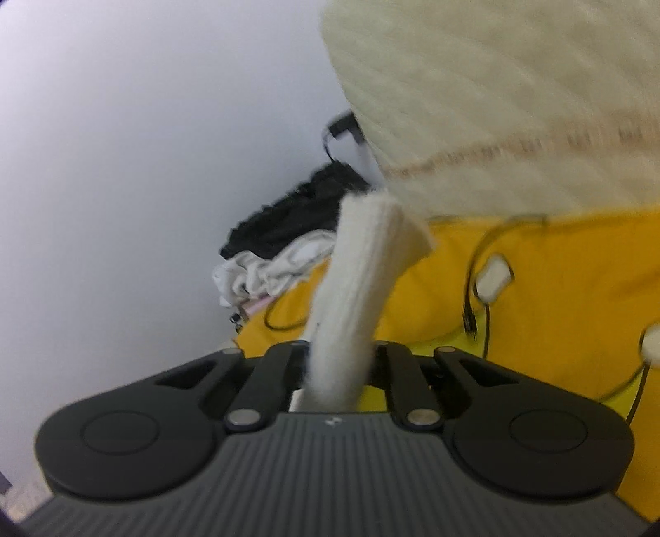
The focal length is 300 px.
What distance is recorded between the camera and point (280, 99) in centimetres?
90.4

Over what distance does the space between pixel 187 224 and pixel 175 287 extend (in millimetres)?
187

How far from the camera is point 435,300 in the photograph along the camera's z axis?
0.829ft

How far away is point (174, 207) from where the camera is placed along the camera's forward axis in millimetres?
787

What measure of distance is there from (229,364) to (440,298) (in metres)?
0.209

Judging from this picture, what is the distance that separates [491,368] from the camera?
0.074 m

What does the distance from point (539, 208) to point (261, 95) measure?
897 mm

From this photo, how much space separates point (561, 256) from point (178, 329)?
0.909 m

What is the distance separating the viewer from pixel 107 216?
2.300ft

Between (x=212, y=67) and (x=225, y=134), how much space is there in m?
0.252

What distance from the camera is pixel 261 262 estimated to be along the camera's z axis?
68.4cm

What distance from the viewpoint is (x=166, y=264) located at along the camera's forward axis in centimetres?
78.5

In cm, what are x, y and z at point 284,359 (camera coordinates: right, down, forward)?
(-1.5, 3.1, 8.6)

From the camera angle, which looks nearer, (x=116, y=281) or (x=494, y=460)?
(x=494, y=460)

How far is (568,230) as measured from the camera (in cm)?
19.4

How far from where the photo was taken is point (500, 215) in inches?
12.02

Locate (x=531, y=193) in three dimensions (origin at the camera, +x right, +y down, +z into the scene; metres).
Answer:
(0.194, -0.061, 0.253)

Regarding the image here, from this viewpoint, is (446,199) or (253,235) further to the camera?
(253,235)

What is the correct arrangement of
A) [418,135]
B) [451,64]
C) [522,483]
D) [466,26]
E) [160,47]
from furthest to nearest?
1. [160,47]
2. [418,135]
3. [451,64]
4. [466,26]
5. [522,483]

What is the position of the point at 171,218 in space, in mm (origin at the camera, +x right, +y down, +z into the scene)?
(-467, -104, 786)

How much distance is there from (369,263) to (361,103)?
0.413 meters

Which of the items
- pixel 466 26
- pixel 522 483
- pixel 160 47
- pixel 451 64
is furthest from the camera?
pixel 160 47
